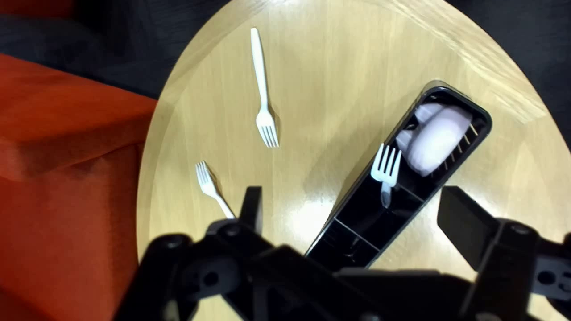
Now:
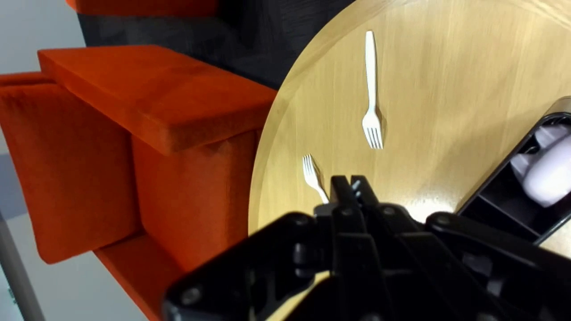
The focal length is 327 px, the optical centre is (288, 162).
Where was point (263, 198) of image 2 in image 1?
[154, 216]
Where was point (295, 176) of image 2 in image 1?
[188, 186]
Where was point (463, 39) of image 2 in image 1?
[341, 36]
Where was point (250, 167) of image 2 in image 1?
[134, 186]
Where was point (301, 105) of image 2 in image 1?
[188, 108]
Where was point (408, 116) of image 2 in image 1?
[300, 111]
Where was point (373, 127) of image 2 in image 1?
[267, 125]
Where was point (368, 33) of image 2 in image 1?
[253, 30]
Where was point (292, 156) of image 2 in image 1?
[184, 164]
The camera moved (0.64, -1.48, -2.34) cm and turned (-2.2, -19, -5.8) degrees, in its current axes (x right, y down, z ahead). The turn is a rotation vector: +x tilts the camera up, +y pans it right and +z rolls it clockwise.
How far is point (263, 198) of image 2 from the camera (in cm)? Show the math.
In image 1: (154, 216)
Lens distortion: small
Corrected for the turn = (154, 216) rotated by (2.2, 19, 5.8) degrees = (266, 192)
Disparity in y = 192 − 198 = -6 px, too small to triangulate
Estimated depth ≈ 67.8 cm
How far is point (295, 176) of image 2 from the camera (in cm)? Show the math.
In image 1: (188, 186)
Lens distortion: small
Corrected for the turn = (188, 186) rotated by (2.2, 19, 5.8) degrees = (298, 168)
Disparity in y = 168 − 176 = -8 px, too small to triangulate
Estimated depth ≈ 59.9 cm
